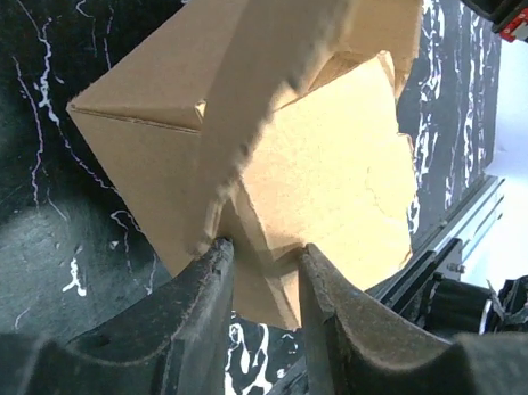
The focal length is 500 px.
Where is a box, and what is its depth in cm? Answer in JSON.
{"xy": [238, 122], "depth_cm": 11.6}
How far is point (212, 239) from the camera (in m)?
0.143
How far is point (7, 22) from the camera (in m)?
0.150
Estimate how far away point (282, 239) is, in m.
0.138
